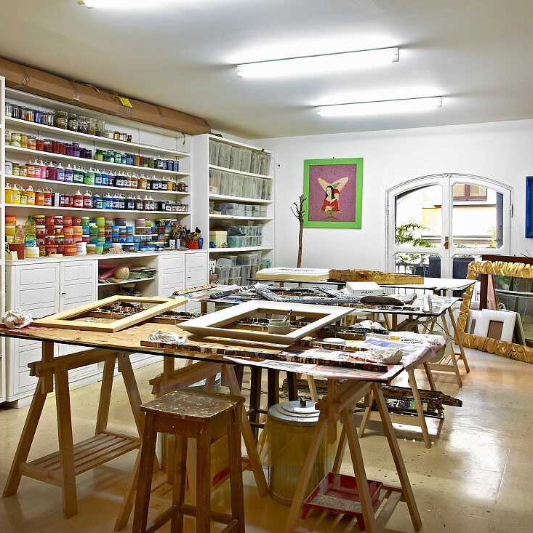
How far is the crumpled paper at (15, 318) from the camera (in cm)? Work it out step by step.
Opposite edges: (1, 318), (32, 318)
Actual size ≈ 16.8 cm
Size in pixels = 32 − 1 = 31 px
Focal length ≈ 580 px
Depth = focal length × actual size / size in pixels = 580 × 16.8 / 31 = 314.3 cm
